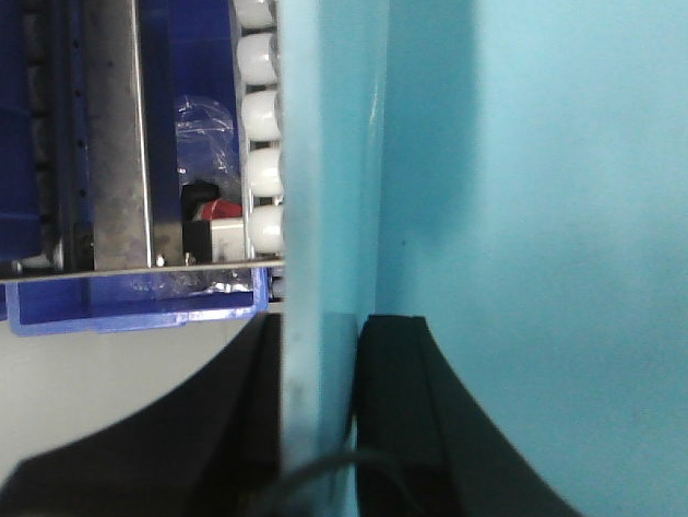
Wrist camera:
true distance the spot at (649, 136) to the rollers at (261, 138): 143 millimetres
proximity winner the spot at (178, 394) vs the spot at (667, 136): the spot at (178, 394)
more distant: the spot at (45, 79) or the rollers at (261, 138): the spot at (45, 79)
